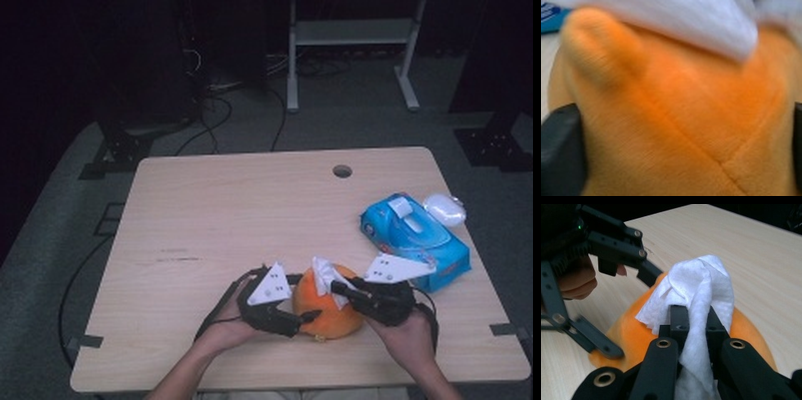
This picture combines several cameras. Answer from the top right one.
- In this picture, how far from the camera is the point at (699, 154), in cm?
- 8 cm
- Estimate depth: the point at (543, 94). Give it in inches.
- 10 in
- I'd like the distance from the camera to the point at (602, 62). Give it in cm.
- 7 cm
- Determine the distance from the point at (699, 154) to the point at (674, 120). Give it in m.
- 0.01 m
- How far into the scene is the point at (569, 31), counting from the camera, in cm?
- 8 cm
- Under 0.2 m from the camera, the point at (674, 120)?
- yes
